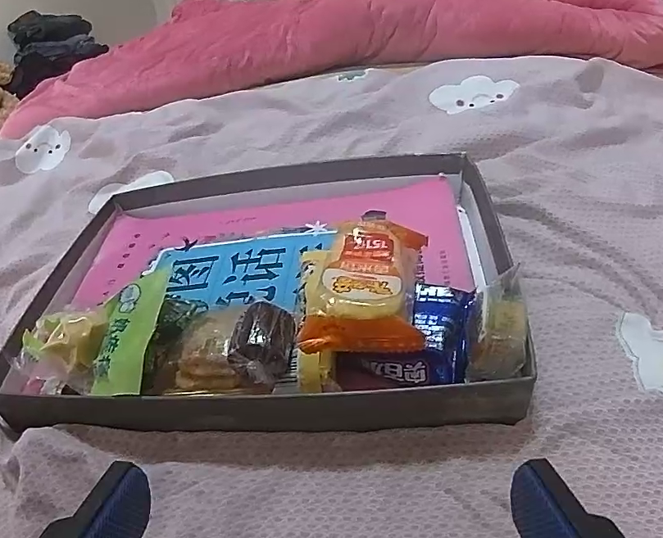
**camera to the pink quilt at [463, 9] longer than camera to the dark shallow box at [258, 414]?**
yes

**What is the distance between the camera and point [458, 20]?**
70.9 cm

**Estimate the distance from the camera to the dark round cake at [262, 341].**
22.5 cm

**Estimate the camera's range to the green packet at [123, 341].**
23.9 cm

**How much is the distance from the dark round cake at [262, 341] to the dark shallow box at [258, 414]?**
3.4 cm

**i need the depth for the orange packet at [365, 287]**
22.2 cm

